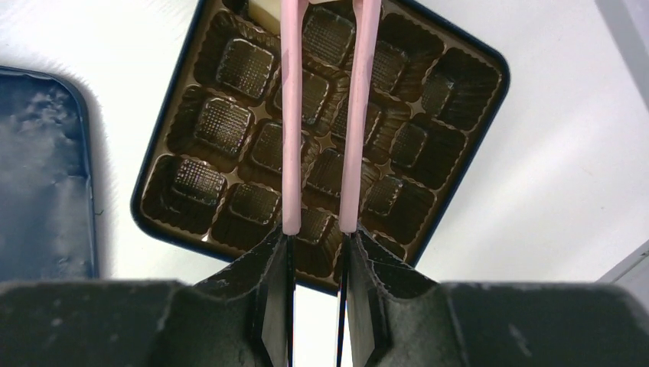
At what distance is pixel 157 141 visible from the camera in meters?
0.19

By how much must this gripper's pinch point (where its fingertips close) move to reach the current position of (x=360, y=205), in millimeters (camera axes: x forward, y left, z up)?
(92, -29, 2)

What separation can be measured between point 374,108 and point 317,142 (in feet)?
0.17

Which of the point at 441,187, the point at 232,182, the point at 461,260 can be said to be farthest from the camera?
the point at 461,260

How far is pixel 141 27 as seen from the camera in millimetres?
217

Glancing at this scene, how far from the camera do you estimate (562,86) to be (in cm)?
26.9

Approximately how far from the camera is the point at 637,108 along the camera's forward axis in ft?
0.93

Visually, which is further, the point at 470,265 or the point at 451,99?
the point at 470,265

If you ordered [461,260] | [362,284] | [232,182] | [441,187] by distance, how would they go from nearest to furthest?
[362,284] → [232,182] → [441,187] → [461,260]

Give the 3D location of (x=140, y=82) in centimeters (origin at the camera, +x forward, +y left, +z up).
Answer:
(22.5, 12.5, 7.0)

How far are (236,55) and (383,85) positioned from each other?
0.348 feet

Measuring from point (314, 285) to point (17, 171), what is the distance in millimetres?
218

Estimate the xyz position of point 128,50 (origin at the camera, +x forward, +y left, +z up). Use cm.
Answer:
(21.9, 13.0, 9.0)

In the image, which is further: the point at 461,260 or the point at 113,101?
the point at 461,260

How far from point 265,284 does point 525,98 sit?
279 mm

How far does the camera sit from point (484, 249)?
298mm

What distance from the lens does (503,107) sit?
0.876 feet

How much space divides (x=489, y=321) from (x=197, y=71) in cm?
19.3

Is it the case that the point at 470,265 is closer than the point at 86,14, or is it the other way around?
the point at 86,14

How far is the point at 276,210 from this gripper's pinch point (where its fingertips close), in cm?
11.1

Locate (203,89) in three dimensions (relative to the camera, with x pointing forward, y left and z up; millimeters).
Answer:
(187, 68, 54)

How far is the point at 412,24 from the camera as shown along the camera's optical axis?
194 mm

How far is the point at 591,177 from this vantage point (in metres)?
0.29

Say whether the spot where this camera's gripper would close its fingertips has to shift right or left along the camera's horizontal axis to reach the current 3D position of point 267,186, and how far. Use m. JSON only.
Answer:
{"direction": "left", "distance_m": 0.034}

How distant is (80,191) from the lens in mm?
235

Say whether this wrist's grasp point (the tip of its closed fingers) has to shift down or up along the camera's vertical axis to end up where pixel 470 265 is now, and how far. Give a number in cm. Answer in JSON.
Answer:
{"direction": "down", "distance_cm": 5.7}
